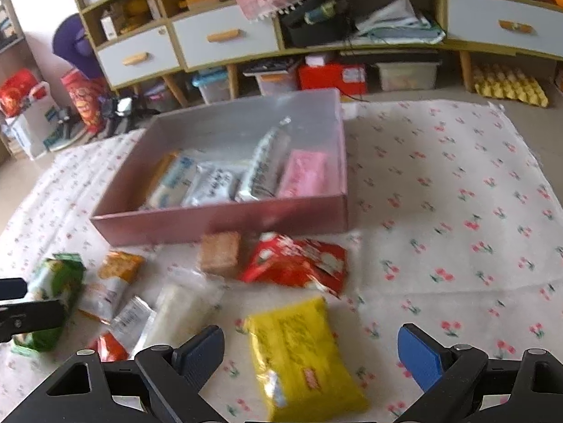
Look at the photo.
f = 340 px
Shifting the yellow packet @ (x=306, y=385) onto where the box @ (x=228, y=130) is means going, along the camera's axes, 107 millimeters left, 237 millimeters up and 231 millimeters forward.
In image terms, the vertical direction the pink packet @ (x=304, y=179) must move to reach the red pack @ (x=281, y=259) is down.
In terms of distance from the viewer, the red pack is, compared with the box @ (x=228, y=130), closer.
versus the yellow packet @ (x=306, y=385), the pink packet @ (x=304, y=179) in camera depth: farther
